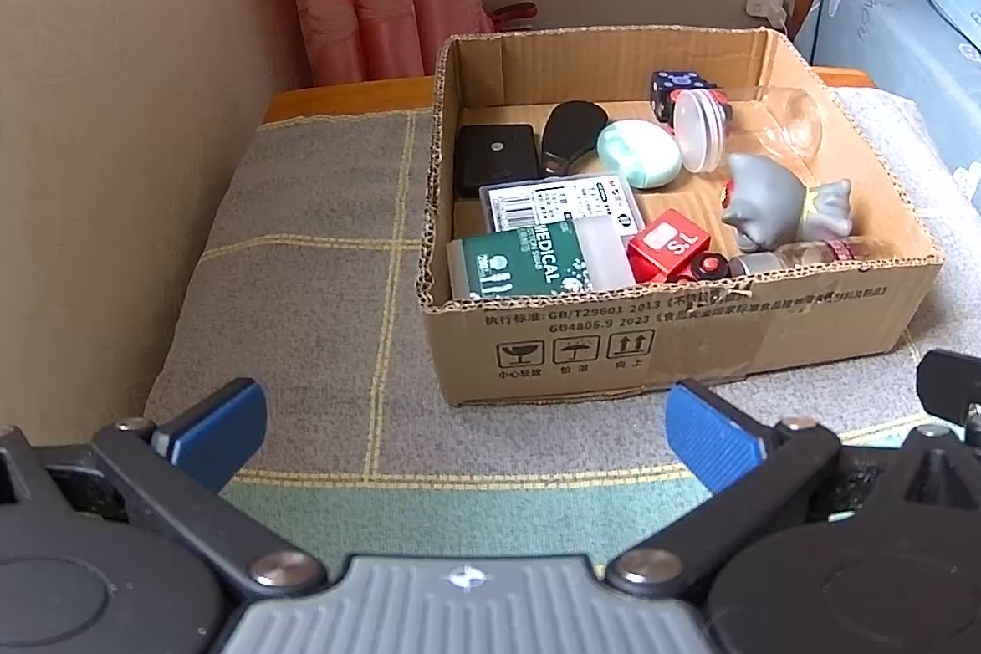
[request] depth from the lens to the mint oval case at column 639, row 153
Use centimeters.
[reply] Close to 37 cm.
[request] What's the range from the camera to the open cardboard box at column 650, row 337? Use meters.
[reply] Depth: 0.26 m.
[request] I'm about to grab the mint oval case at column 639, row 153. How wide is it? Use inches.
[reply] It's about 2 in across.
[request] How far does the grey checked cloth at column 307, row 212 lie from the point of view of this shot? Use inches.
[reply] Approximately 16 in.
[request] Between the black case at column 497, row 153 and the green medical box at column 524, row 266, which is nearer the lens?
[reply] The green medical box is closer to the camera.
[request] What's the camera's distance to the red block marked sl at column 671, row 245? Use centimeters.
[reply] Maybe 30 cm.
